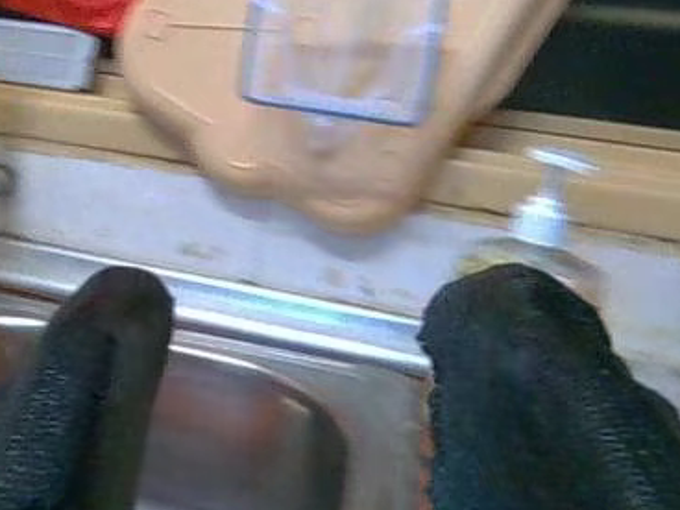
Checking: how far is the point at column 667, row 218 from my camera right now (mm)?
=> 559 millimetres
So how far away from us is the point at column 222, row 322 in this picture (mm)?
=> 566 millimetres
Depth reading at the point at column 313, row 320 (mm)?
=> 574 millimetres
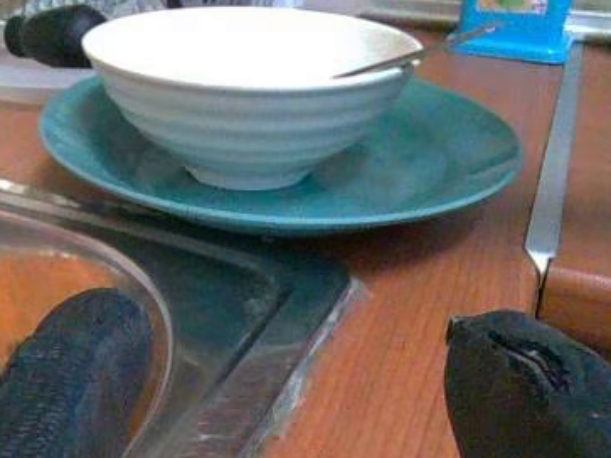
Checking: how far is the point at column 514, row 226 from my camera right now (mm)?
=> 347 millimetres
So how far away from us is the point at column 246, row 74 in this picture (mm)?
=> 400 millimetres
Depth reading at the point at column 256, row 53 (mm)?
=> 402 millimetres
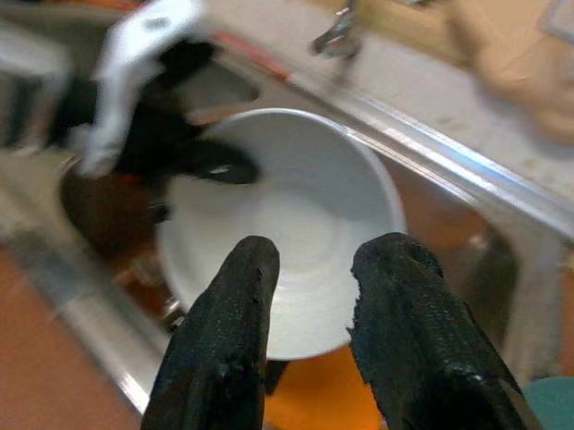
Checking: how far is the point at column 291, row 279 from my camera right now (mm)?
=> 311 millimetres
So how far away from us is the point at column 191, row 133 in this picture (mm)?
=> 249 millimetres
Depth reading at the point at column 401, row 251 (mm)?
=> 86 millimetres
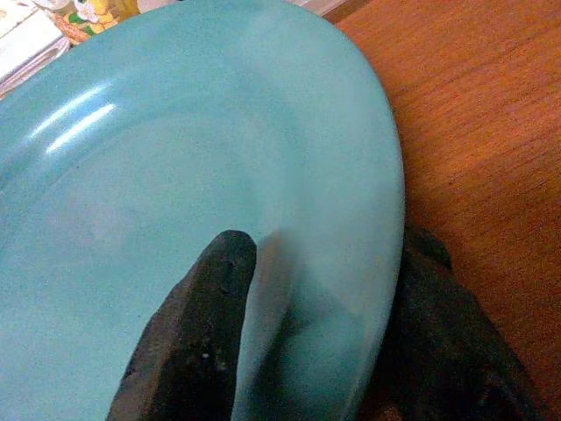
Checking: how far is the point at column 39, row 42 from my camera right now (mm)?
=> 408 millimetres
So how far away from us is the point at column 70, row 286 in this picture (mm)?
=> 138 millimetres
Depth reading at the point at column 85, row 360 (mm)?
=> 118 millimetres
